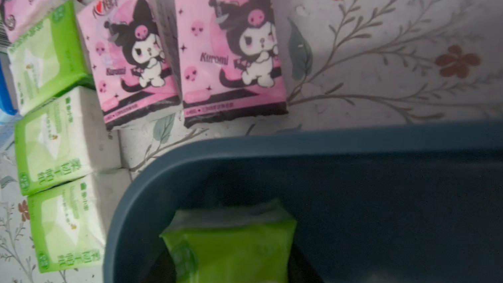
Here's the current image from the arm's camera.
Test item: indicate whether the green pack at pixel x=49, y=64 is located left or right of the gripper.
That's left.

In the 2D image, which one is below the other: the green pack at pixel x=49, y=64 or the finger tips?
In the 2D image, the finger tips are below the green pack at pixel x=49, y=64.

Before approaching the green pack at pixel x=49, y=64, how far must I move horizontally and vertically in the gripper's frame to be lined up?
It's 12.2 cm to the left and 5.8 cm up.

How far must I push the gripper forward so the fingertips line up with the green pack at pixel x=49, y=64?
The green pack at pixel x=49, y=64: 8.7 cm.

